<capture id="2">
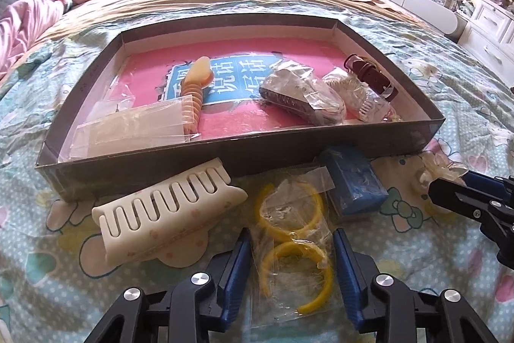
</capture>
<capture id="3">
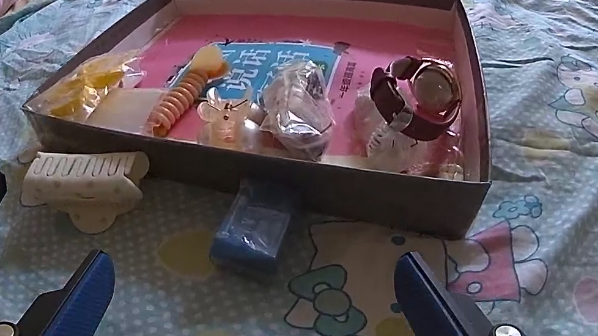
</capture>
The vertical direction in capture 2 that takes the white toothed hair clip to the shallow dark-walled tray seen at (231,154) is up.
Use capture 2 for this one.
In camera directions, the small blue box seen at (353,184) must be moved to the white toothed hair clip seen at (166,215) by 8.7 cm left, 1.2 cm down and 3.6 cm back.
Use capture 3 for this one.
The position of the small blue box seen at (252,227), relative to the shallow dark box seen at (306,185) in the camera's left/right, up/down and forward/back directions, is 2.5 cm left, 1.8 cm down and 1.1 cm back.
